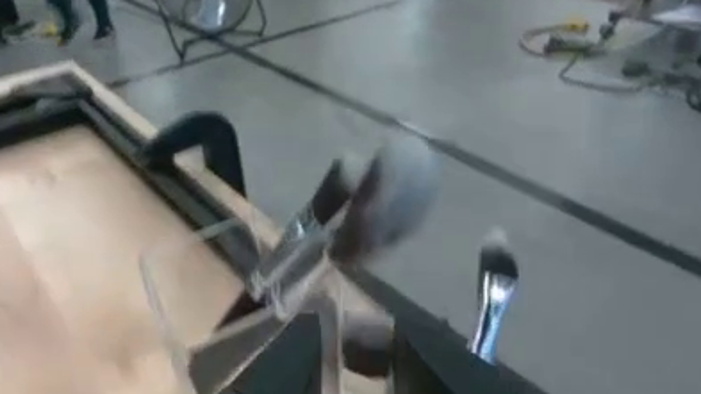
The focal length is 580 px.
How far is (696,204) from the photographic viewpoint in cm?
185.2

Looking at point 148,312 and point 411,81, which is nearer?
point 148,312

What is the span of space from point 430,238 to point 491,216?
219 mm

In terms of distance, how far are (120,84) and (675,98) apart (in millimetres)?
2456

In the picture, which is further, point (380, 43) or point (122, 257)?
point (380, 43)

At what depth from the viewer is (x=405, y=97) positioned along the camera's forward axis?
256.8cm

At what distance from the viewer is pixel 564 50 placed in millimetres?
2952

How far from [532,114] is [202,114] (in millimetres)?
2162

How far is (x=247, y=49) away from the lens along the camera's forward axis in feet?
10.219

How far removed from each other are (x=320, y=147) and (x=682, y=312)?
50.40 inches

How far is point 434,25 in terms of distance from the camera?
3337 mm

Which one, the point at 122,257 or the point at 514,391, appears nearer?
the point at 514,391

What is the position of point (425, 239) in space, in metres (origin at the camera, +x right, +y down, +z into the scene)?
(0.217, 0.128, 1.731)

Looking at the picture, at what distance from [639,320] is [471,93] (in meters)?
1.367

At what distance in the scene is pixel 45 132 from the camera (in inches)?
19.21

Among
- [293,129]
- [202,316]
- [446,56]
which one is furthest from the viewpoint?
[446,56]

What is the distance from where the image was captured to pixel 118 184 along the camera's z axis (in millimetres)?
419

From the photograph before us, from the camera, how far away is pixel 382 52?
3.029 m

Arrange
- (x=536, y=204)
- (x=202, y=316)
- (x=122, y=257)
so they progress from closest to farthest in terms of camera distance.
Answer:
(x=202, y=316) < (x=122, y=257) < (x=536, y=204)

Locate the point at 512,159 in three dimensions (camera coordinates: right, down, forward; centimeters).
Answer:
(56.6, -12.8, 210.8)

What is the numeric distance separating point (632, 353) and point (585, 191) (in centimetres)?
68.5

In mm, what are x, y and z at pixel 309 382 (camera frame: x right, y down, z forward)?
(-6, 25, 76)

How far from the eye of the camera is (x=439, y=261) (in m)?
1.641
